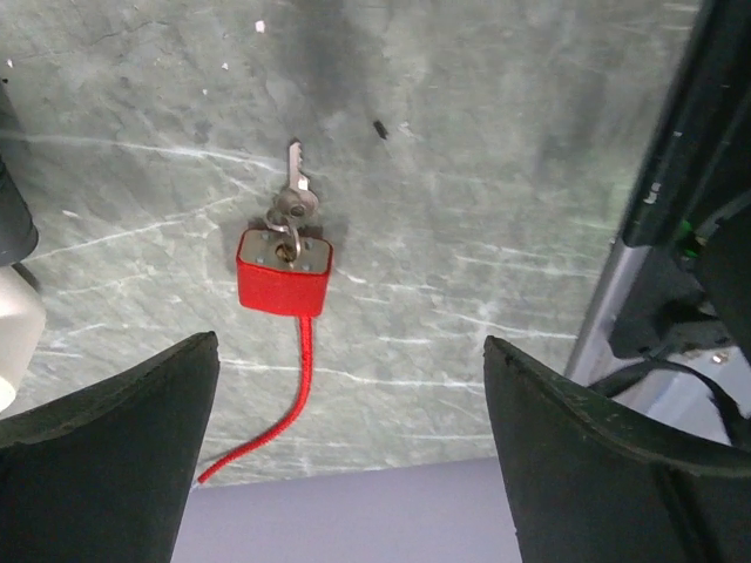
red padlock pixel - (283, 272)
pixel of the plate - Plate not found
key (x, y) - (291, 197)
